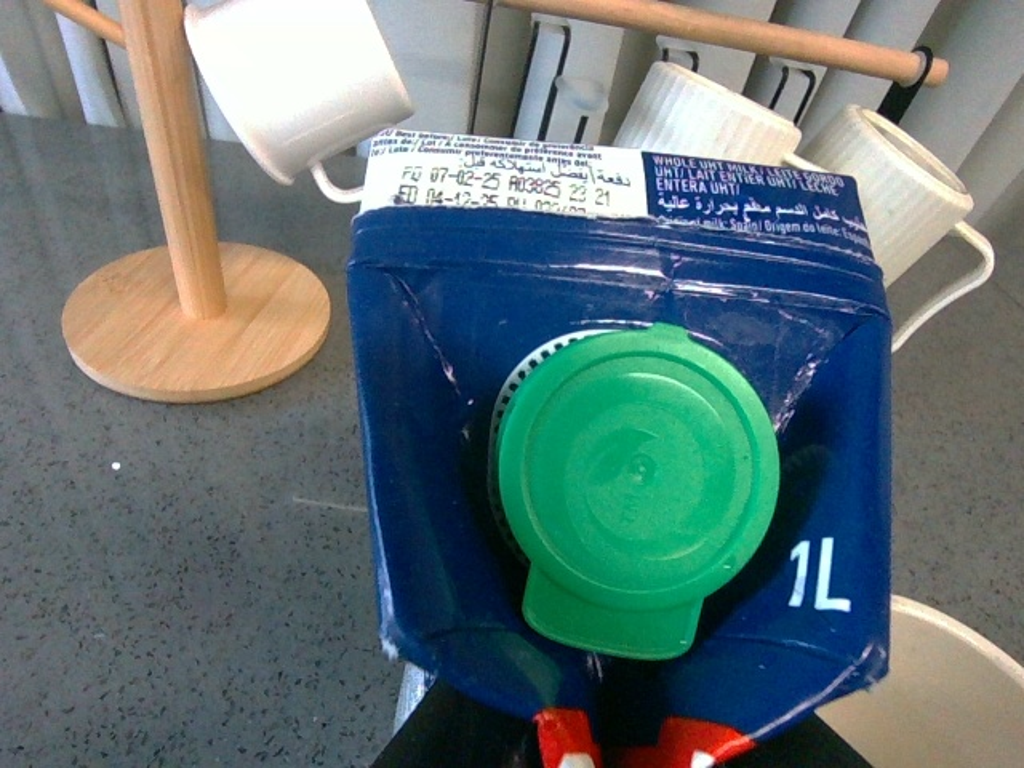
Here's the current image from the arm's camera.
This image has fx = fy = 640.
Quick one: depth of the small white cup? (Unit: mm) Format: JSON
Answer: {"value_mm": 238}
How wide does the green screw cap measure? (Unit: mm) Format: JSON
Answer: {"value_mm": 29}
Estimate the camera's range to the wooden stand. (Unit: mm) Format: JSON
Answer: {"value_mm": 295}
